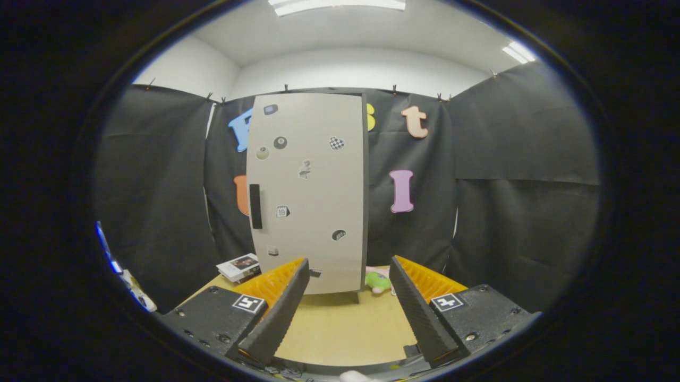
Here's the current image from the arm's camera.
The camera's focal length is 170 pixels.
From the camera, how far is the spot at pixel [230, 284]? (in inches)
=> 25.7in or so.
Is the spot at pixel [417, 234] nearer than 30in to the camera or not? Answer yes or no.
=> No
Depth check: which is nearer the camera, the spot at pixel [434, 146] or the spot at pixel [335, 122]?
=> Pretty sure it's the spot at pixel [335, 122].
